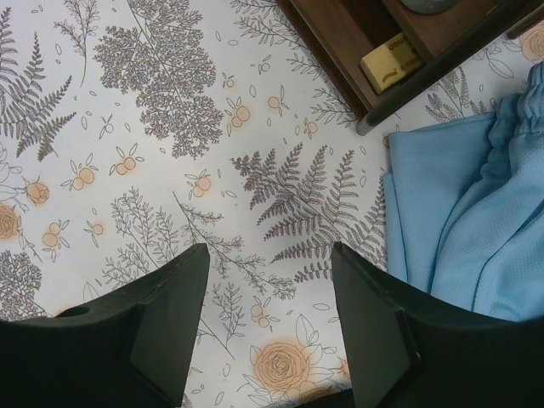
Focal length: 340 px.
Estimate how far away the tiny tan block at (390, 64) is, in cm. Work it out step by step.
Real span ≈ 2.1 cm
Opposite edges: (379, 47), (400, 79)
Span in the image = sqrt((400 - 379)^2 + (79 - 47)^2) = 38 px
Depth = focal length * real span / span in the image = 340 * 2.1 / 38 = 18.8 cm
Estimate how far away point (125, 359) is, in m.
0.067
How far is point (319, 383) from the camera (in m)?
0.256
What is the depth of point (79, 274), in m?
0.266
